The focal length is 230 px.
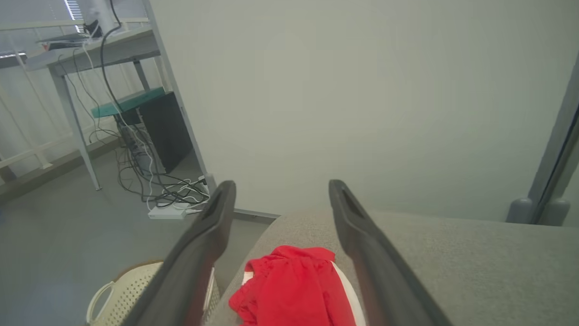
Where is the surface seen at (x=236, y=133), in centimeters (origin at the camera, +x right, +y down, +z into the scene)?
(-17.4, -9.7, 76.5)

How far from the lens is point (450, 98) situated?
0.518 metres

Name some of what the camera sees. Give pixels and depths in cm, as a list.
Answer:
- dark computer tower [164,132]: 149.2 cm
- cream perforated basket [123,293]: 61.1 cm
- garment [295,290]: 21.2 cm

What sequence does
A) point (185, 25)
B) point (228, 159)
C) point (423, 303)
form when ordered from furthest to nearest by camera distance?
point (228, 159) → point (185, 25) → point (423, 303)

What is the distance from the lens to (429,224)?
0.358 meters

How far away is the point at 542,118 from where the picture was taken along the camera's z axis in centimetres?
47.1

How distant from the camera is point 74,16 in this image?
1.829m

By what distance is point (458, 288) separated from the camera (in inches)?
9.99

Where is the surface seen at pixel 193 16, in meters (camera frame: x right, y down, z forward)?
(-0.259, -0.394, 0.627)

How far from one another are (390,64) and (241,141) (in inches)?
18.78

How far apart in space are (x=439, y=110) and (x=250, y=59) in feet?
1.585

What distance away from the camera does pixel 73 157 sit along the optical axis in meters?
1.934

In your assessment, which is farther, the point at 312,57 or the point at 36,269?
the point at 36,269

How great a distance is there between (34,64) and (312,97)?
1315mm

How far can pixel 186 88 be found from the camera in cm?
74.5

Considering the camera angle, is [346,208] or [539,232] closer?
[346,208]

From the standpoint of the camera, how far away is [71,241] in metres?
1.058

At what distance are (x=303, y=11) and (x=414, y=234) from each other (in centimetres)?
51.9
